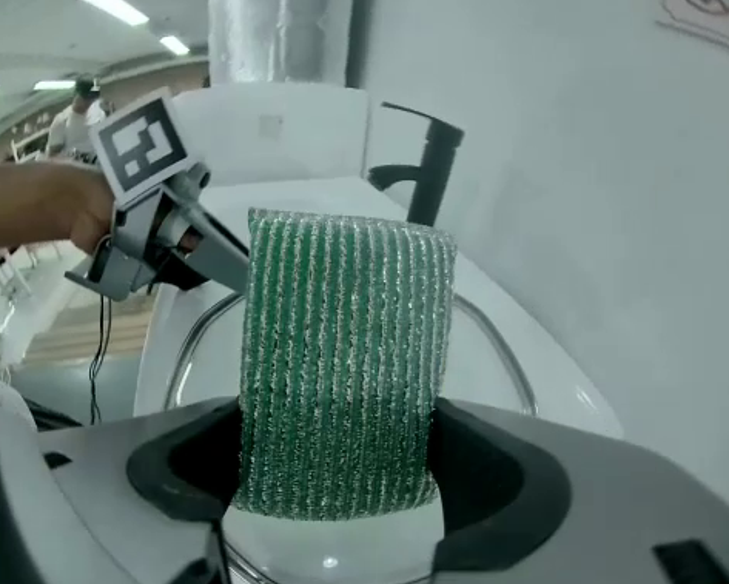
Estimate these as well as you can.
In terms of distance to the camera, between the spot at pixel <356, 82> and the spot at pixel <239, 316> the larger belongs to the spot at pixel <356, 82>.
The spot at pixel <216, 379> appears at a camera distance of 168 millimetres.
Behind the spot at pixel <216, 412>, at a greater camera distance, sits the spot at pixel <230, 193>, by 395 millimetres.
